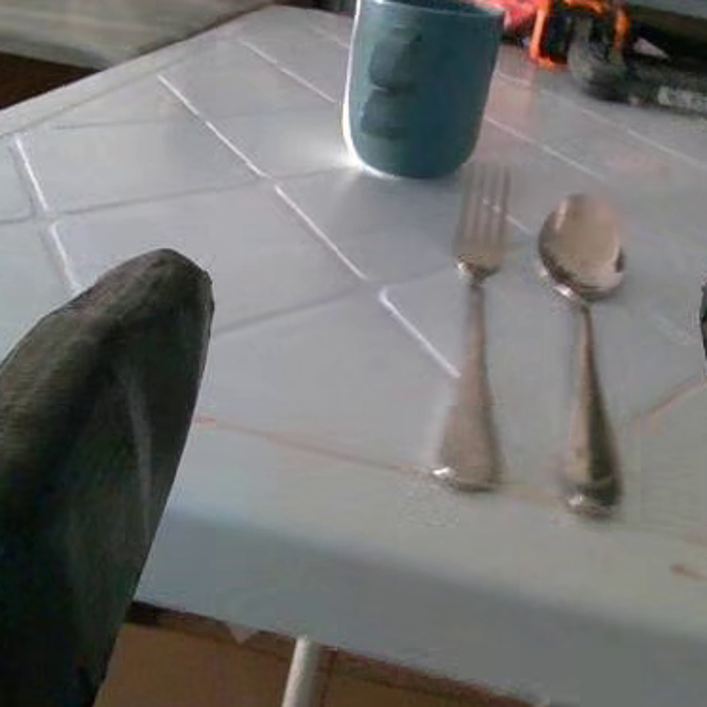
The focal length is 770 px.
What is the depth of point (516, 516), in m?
0.199
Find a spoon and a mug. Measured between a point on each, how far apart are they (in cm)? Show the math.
Spoon: pixel (580, 239), depth ≈ 33.8 cm
Mug: pixel (425, 46), depth ≈ 36.5 cm
Offset in the image plane ≈ 11.4 cm
Depth offset = 36.5 − 33.8 = 2.7 cm
Distance = √(offset in the image plane² + depth offset²) = √(11.4² + 2.7²) = 11.7 cm
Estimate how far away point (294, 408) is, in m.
0.222
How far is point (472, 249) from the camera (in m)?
0.341
